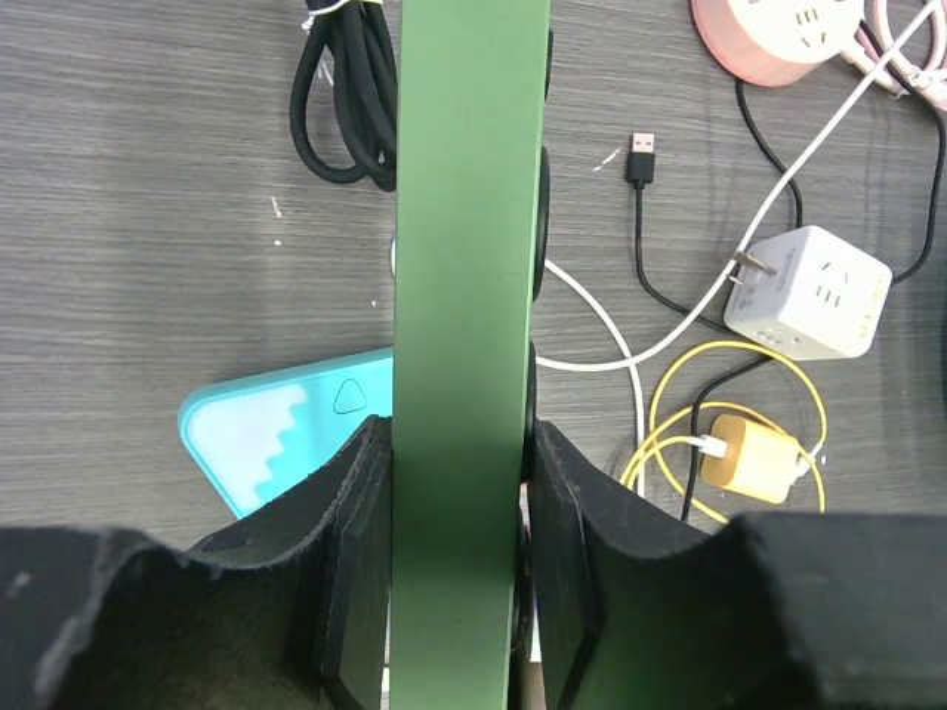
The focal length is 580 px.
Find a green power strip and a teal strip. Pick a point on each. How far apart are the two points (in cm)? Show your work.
Green power strip: at (466, 222), depth ≈ 11.4 cm
Teal strip: at (281, 429), depth ≈ 24.6 cm
Offset in the image plane ≈ 9.8 cm
Depth offset = 24.6 − 11.4 = 13.2 cm
Total distance = √(offset in the image plane² + depth offset²) = √(9.8² + 13.2²) = 16.4 cm
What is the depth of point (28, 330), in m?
0.259
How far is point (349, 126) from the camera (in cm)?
24.7
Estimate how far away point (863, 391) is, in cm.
38.6
